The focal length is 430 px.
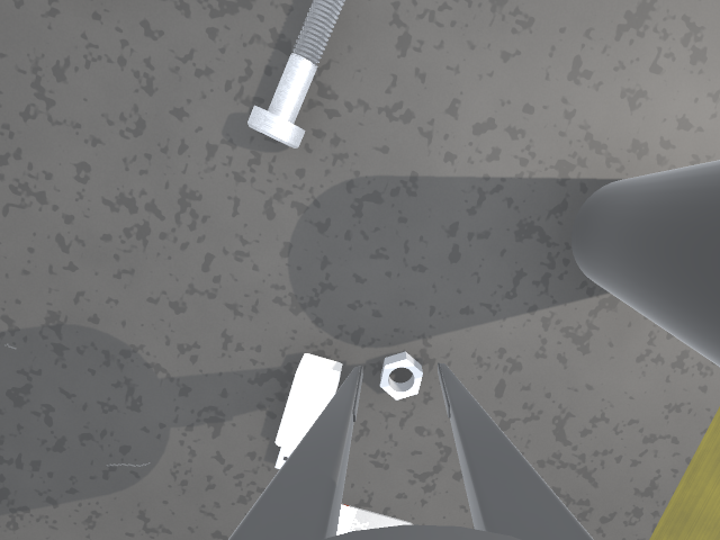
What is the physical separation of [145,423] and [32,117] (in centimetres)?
12.7

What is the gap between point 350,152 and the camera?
0.554ft

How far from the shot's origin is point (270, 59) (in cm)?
16.4

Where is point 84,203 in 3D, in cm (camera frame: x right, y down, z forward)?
(-10.5, -2.6, 17.9)

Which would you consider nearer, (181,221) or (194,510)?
(181,221)

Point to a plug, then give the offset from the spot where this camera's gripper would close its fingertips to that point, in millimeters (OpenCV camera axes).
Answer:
[306,401], offset (-38, 13, 3)

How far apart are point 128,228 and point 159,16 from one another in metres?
0.08

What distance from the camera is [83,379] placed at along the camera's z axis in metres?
0.19

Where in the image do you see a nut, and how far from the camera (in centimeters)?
[401,387], 18.1 centimeters

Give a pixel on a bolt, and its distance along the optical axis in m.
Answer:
[297,75], 0.151 m

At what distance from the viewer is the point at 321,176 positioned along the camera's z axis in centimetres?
17.1

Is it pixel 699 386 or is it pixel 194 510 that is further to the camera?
pixel 194 510

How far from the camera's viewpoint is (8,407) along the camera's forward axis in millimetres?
197

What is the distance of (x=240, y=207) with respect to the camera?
0.17 metres

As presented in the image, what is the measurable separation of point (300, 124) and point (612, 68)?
122 millimetres

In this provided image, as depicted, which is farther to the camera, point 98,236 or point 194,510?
point 194,510

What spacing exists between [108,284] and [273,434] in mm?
92

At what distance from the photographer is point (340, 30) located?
0.16 metres

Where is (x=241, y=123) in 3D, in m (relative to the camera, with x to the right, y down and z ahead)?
(-0.044, -0.056, 0.169)

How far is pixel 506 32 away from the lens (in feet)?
0.52
